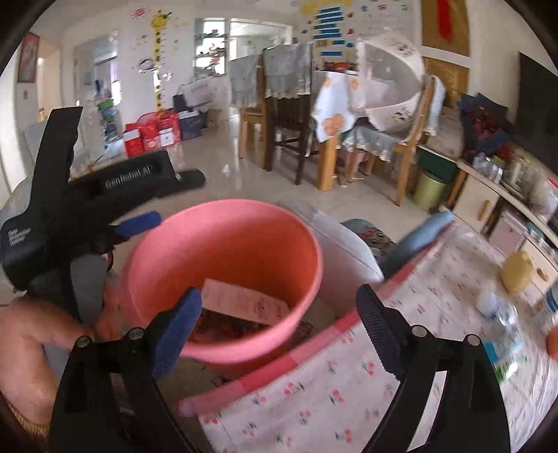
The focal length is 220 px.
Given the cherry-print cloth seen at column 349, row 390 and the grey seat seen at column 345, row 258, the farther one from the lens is the grey seat.
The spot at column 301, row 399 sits 0.14 meters from the camera.
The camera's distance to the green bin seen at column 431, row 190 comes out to 1.16 meters.
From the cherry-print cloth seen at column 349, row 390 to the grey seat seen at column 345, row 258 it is 0.18 meters.
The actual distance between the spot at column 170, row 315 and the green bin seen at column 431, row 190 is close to 1.54 meters.
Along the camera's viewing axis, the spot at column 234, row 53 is 2.92 meters out.
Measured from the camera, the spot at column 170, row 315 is 0.08 meters away.
